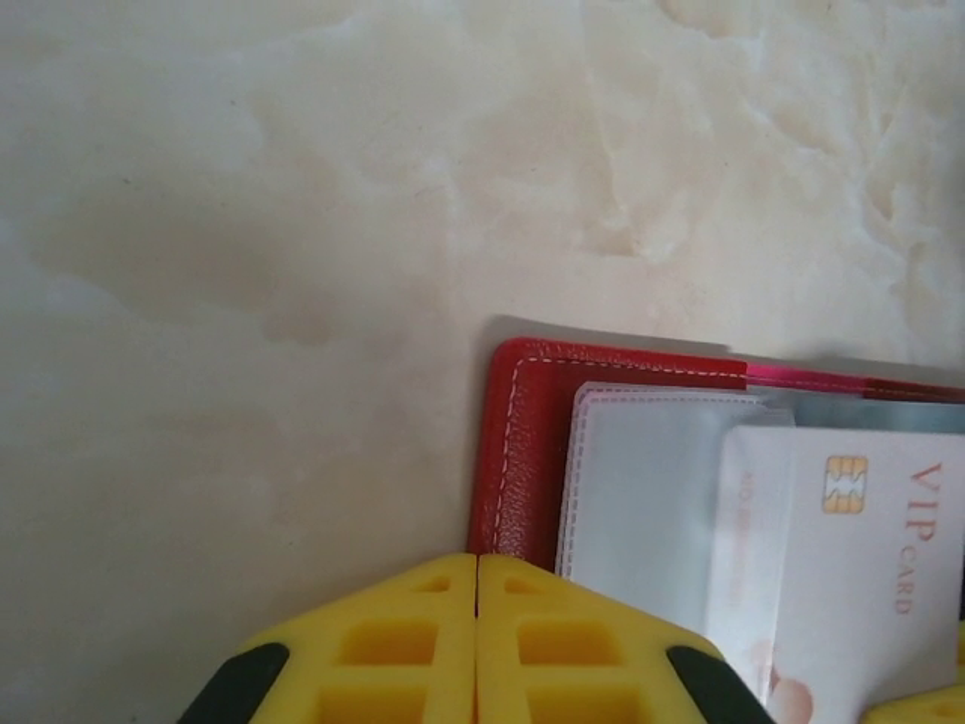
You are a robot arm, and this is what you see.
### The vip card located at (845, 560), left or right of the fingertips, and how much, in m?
0.074 m right.

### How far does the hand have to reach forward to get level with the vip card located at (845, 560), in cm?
2.1 cm.

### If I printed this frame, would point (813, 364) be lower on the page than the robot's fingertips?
No.

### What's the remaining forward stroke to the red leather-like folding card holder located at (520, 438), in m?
0.010 m.

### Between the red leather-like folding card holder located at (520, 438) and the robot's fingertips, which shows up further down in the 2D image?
The robot's fingertips.

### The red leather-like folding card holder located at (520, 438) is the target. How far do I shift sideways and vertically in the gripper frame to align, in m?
0.007 m right / 0.021 m up.

